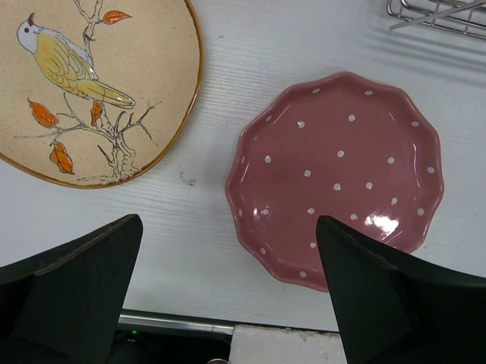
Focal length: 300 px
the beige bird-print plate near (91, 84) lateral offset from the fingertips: 11.8cm left.
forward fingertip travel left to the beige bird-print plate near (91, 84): 13.8cm.
